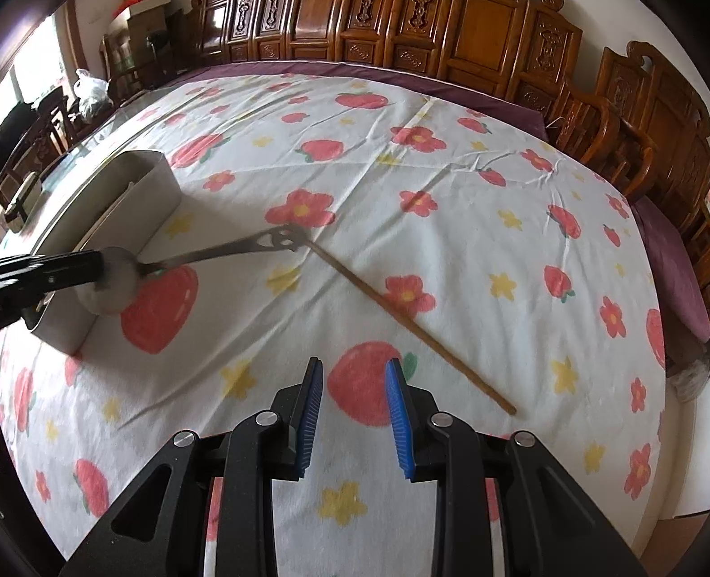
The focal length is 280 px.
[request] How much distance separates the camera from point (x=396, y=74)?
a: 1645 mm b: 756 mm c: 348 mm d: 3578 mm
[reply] b
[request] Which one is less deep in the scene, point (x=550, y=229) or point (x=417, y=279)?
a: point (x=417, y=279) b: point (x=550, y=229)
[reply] a
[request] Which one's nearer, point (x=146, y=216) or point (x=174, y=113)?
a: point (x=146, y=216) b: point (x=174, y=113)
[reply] a
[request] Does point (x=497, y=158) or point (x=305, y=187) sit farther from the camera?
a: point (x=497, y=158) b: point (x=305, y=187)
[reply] a
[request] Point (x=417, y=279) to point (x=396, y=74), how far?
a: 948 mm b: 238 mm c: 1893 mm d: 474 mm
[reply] a
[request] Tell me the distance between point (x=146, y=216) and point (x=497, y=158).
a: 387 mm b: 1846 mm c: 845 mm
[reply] a
